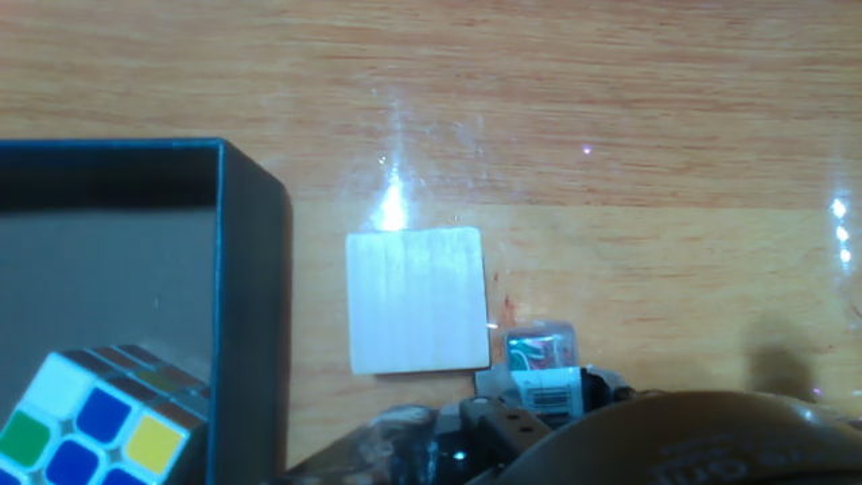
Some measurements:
If some code reports x(the cube at [105, 425]) > x(the block at [418, 307]) for this photo, which way across the image, right or left, does its x-axis run?
Answer: left
For an arm entering from the left edge of the camera's view, which of the cube at [105, 425] or the block at [418, 307] is first in line?
Answer: the cube
